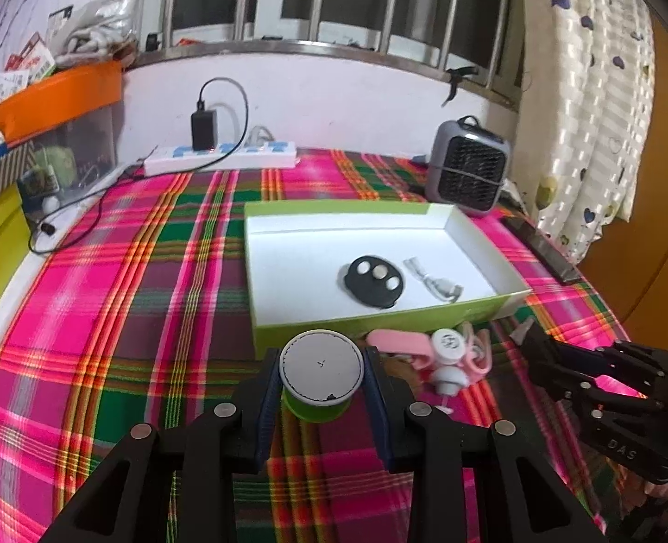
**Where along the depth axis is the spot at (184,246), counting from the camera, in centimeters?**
25.0

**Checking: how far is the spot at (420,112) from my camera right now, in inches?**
20.5

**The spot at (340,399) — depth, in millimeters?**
97

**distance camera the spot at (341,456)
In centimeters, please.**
13.5

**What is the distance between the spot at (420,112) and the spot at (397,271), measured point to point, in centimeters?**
46.8

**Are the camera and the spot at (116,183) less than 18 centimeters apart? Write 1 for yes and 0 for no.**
0

